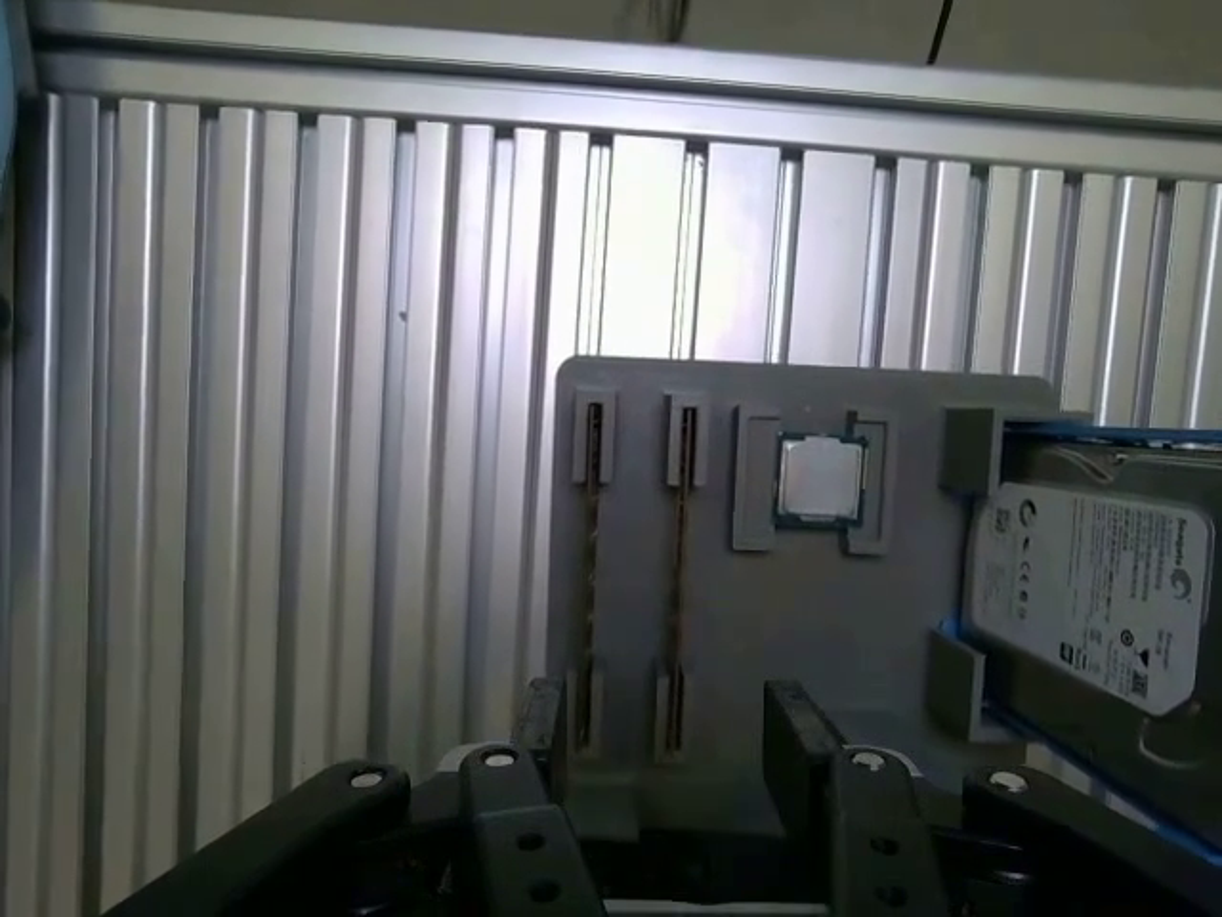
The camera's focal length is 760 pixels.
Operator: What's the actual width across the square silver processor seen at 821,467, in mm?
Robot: approximately 33 mm
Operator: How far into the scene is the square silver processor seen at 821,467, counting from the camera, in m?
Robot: approximately 0.296 m
